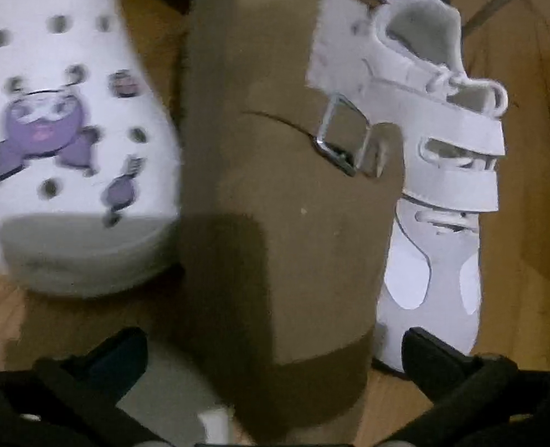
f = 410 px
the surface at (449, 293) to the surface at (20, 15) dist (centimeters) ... 23
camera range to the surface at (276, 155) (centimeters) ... 14
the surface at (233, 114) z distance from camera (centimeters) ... 14
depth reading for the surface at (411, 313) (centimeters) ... 19
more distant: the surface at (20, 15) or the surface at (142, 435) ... surface at (20, 15)
